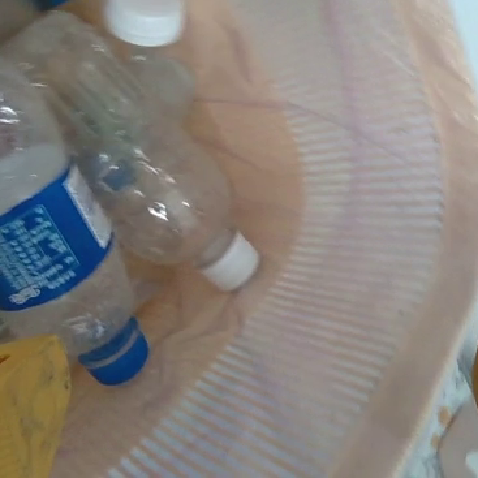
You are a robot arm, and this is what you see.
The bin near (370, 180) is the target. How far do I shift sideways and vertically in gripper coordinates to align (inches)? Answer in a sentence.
The sideways and vertical offset from the gripper's axis to the bin near (370, 180) is 2.1 inches to the right and 2.0 inches down.
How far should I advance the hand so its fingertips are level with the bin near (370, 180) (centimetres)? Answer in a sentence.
The remaining forward travel before the fingers are even with the bin near (370, 180) is 17.3 centimetres.
